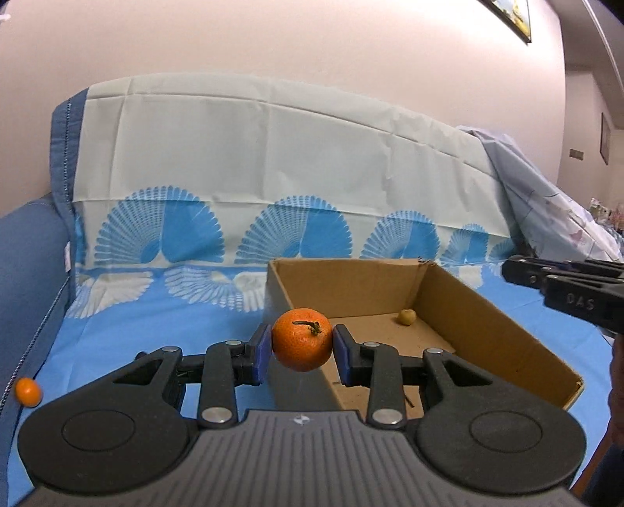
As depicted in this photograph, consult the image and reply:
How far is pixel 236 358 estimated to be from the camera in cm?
10.0

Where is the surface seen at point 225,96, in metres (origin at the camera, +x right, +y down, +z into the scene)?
(-0.162, -0.339, 0.514)

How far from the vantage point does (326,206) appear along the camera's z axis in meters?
0.646

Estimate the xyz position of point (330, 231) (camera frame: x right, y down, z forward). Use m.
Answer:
(0.061, -0.067, 0.664)

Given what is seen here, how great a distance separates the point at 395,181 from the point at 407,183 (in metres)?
0.041

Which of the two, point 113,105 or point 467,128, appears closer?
point 113,105

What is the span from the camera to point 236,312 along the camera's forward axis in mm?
473

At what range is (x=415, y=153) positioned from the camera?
71.2 centimetres

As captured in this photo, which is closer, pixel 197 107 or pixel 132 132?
pixel 132 132

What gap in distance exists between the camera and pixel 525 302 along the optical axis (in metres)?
0.643

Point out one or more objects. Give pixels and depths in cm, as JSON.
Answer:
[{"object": "cardboard box", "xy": [449, 312], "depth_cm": 42.5}, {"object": "bed", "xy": [156, 312], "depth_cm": 43.2}, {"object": "mandarin", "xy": [302, 339], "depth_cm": 13.5}, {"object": "small fruit", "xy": [406, 316], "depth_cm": 45.6}, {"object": "draped cloth", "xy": [273, 156], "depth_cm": 57.8}]

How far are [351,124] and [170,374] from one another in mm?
676

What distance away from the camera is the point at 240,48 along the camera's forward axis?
0.597 metres

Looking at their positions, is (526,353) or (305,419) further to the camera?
(526,353)

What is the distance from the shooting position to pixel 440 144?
74.1cm

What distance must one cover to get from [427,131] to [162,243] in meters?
0.739

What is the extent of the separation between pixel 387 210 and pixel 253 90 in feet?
1.419

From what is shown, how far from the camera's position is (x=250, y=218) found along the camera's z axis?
1.903 ft
